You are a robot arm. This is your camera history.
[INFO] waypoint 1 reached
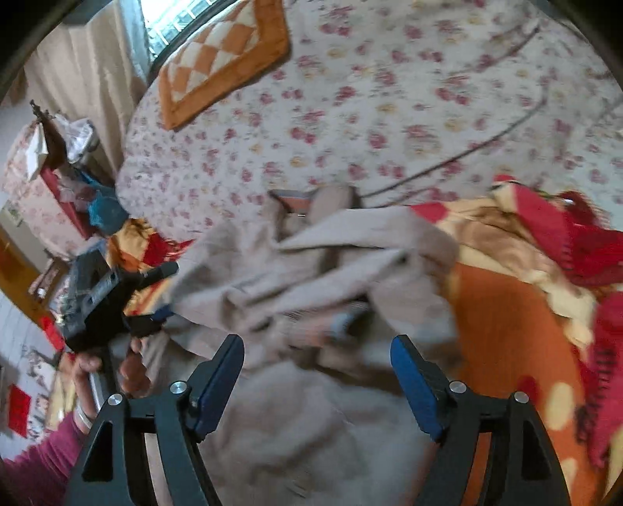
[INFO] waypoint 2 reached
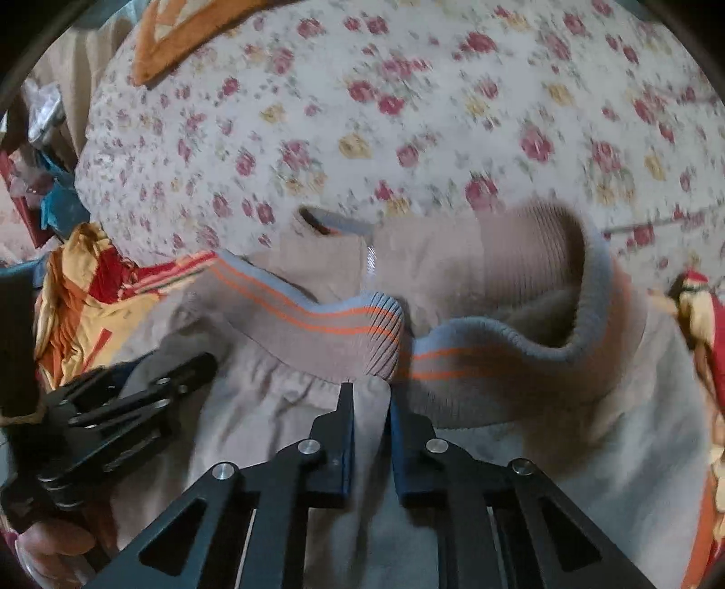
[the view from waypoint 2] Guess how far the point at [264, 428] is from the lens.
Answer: 12.5 cm
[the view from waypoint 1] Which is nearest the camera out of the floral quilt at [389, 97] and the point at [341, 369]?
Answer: The point at [341, 369]
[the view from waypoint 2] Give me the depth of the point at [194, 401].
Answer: 14.1 cm
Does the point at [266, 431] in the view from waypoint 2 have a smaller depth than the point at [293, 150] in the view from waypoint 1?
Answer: Yep
